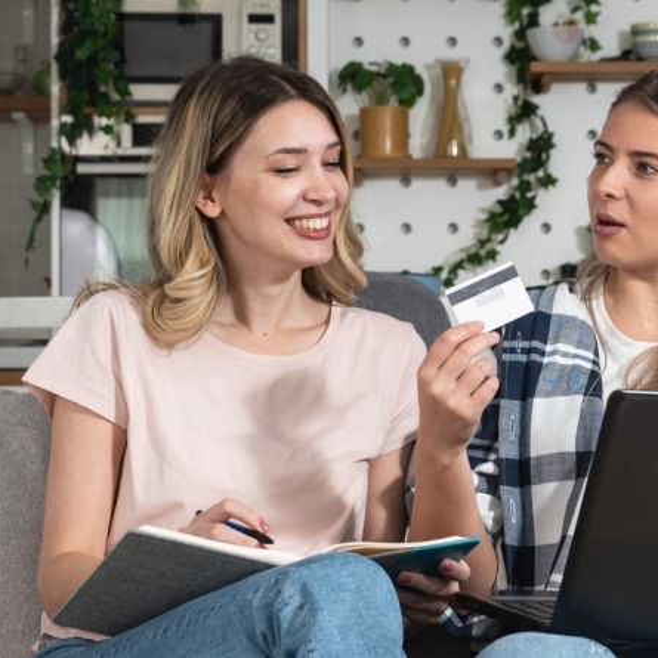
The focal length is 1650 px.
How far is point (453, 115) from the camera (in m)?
5.035
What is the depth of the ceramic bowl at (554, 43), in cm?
499.6
